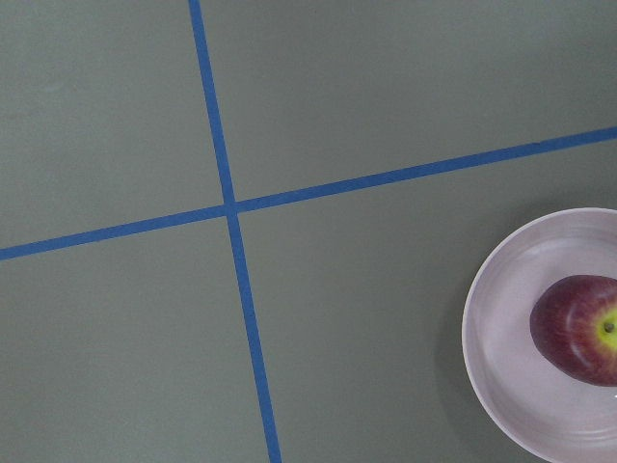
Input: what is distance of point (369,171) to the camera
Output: 0.391 meters
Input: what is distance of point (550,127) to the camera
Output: 0.381 meters
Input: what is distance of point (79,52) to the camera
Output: 0.417 meters
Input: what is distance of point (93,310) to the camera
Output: 0.402 meters
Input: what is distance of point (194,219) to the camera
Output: 0.400 meters
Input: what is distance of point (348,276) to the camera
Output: 0.387 meters
